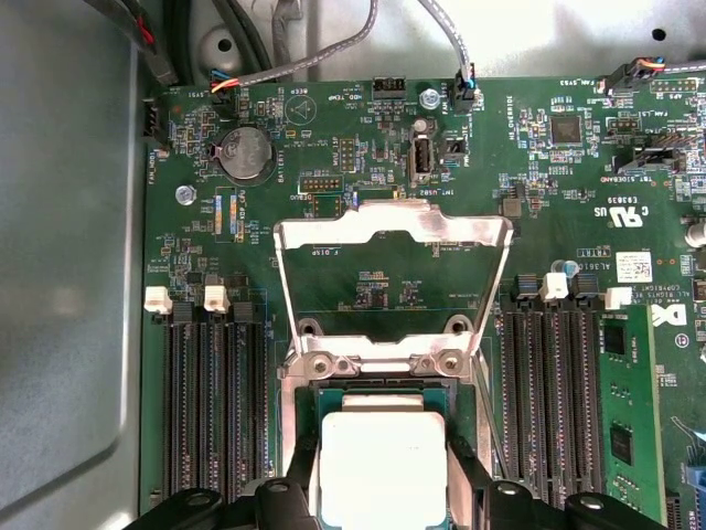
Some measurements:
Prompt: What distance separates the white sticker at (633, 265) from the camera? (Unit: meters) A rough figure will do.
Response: 0.16 m

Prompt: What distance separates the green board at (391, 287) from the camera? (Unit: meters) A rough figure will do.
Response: 0.16 m

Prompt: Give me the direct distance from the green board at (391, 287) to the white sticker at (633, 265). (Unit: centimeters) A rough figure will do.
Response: 9 cm

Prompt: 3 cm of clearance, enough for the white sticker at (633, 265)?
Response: yep

